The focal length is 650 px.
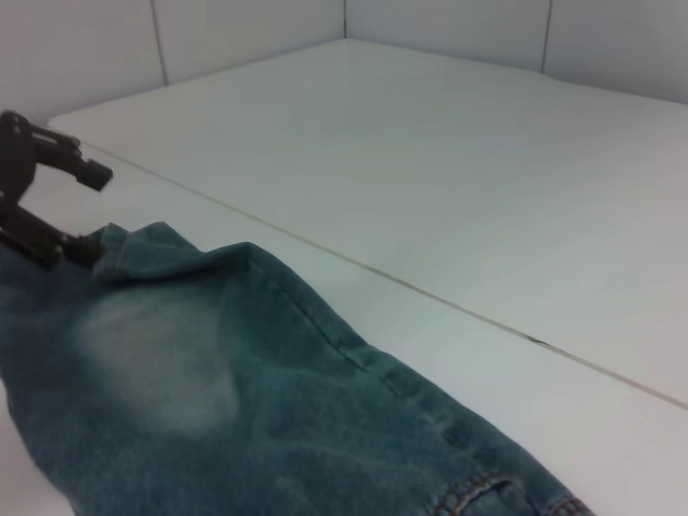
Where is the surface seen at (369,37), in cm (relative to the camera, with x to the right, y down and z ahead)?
(3.1, -38.2, 112.2)

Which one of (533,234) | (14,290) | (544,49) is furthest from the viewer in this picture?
(544,49)

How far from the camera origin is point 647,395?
0.38 m

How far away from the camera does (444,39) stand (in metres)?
1.03

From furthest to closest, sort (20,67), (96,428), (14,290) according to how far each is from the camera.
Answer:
(20,67) > (14,290) > (96,428)

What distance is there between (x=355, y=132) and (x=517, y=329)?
0.40 m

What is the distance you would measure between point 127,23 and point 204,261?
20.09 inches

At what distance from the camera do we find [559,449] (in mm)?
348

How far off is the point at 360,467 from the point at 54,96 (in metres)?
0.70

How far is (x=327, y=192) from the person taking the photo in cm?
63.3

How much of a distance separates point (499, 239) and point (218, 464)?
0.31 metres

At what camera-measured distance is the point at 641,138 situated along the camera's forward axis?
2.415 feet

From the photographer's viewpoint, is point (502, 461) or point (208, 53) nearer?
point (502, 461)

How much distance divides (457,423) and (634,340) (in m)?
0.15

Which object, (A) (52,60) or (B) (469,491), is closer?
(B) (469,491)

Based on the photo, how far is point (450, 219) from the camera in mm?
579

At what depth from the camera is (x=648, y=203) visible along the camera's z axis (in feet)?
1.96

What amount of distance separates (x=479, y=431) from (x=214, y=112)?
621mm

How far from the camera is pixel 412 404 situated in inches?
14.35

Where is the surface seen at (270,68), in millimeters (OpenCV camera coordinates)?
(-125, -298, 1017)

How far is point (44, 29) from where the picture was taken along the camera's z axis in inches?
30.62

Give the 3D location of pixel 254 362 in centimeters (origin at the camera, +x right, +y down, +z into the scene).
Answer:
(-5.8, 6.2, 39.1)
